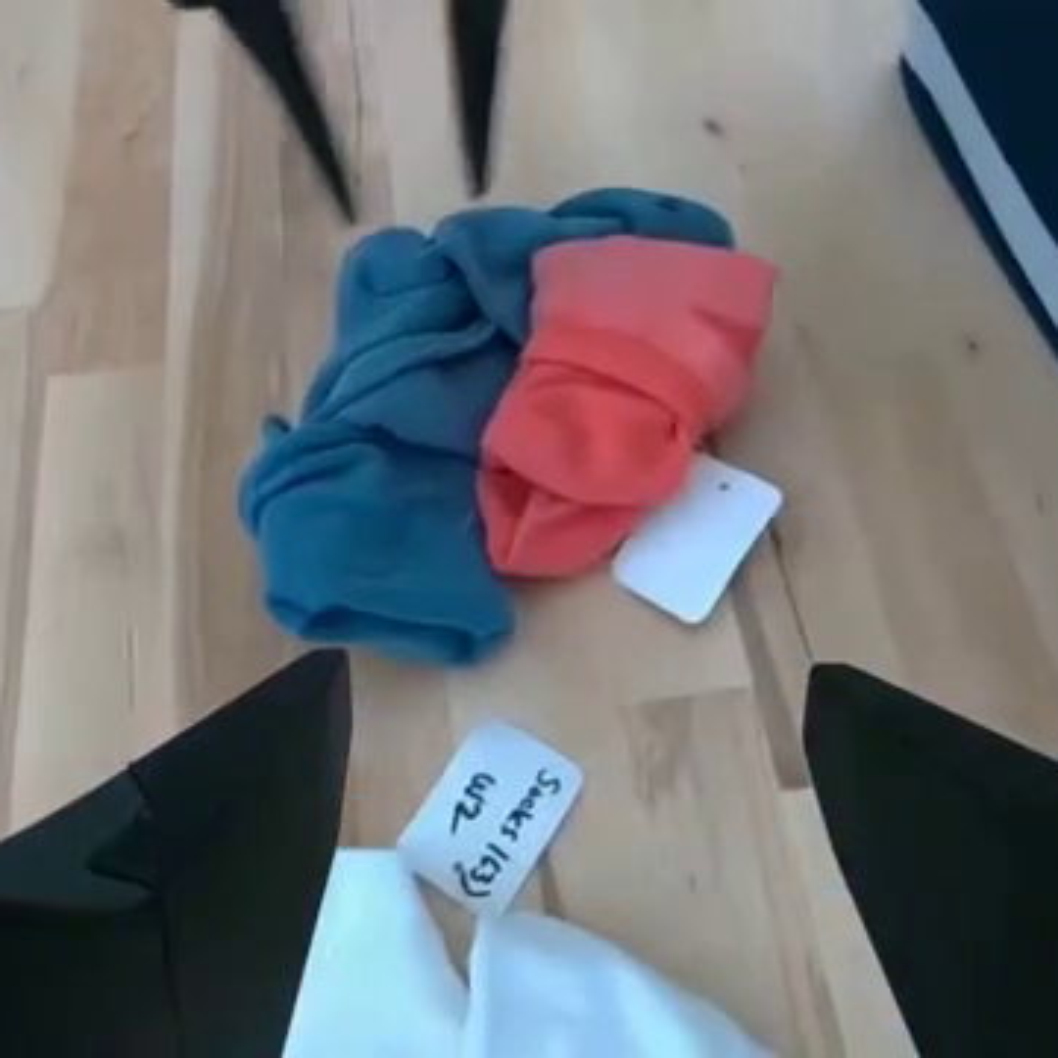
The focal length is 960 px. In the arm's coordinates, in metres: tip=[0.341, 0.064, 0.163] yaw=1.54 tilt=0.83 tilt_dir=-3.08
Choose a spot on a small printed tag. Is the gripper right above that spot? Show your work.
Small printed tag: at (495, 809)
Spot straight below the gripper: (594, 883)
Gap right in the picture ≈ -0.028 m
Gap up in the picture ≈ 0.019 m
Picture right, in the arm's axes = (cos(yaw), sin(yaw)) = (cos(1.54), sin(1.54)) = (0.031, 1.000)
Picture up, in the arm's axes = (-sin(yaw), cos(yaw)) = (-1.000, 0.031)
Move = gap right · picture right + gap up · picture up = -0.028 · (0.031, 1.000) + 0.019 · (-1.000, 0.031) = (-0.020, -0.027) m
Goal = tip + move = (0.341, 0.064) + (-0.020, -0.027) = (0.321, 0.037) m
Distance to move = √((-0.020)² + (-0.027)²) = 0.034 m
Lined up (within 0.02 m)? 0.034 ≥ 0.02, so no
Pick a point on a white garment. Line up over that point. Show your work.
White garment: at (565, 1000)
Spot straight below the gripper: (594, 883)
Gap right in the picture ≈ -0.008 m
Gap up in the picture ≈ -0.029 m
Picture right, in the arm's axes = (cos(yaw), sin(yaw)) = (cos(1.54), sin(1.54)) = (0.031, 1.000)
Picture up, in the arm's axes = (-sin(yaw), cos(yaw)) = (-1.000, 0.031)
Move = gap right · picture right + gap up · picture up = -0.008 · (0.031, 1.000) + (-0.029) · (-1.000, 0.031) = (0.029, -0.009) m
Goal = tip + move = (0.341, 0.064) + (0.029, -0.009) = (0.370, 0.055) m
Distance to move = √(0.029² + (-0.009)²) = 0.030 m
Lined up before moving (within 0.02 m)? 0.030 ≥ 0.02, so no
